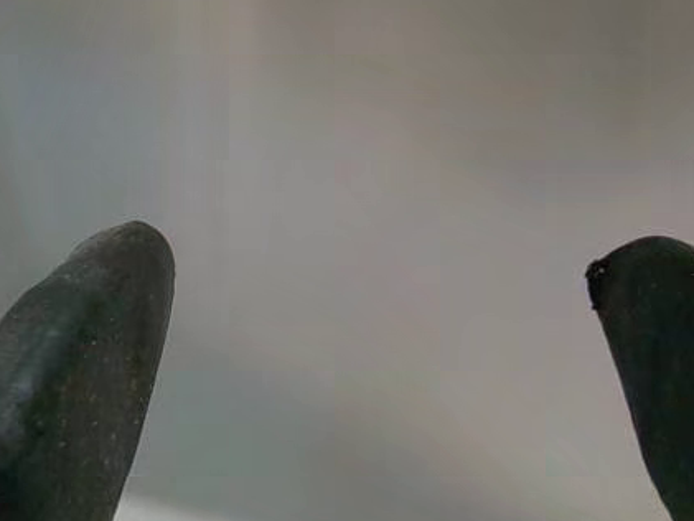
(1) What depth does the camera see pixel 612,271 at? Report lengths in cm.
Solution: 9.8 centimeters.
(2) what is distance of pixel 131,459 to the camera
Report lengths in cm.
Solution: The camera is 8.1 centimeters from pixel 131,459.
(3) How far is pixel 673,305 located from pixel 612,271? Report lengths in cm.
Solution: It's about 1.7 centimeters.
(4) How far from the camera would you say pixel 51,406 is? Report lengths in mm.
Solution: Roughly 61 millimeters from the viewpoint.
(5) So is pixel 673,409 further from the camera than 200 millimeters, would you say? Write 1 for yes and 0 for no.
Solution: 0
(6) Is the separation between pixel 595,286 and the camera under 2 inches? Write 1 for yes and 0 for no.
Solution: 0
